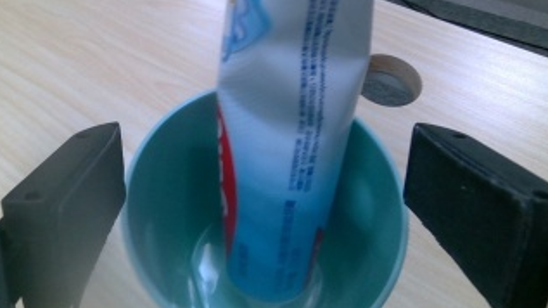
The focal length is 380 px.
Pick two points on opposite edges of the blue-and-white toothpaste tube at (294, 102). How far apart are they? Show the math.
Real size ~ 4.4 cm
Edge pixels: (218, 93), (354, 110)
Apparent size = sqrt((354 - 218)**2 + (110 - 93)**2) = 137 px
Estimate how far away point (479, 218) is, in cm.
7.3
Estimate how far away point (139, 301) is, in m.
0.19
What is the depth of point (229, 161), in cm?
13.3
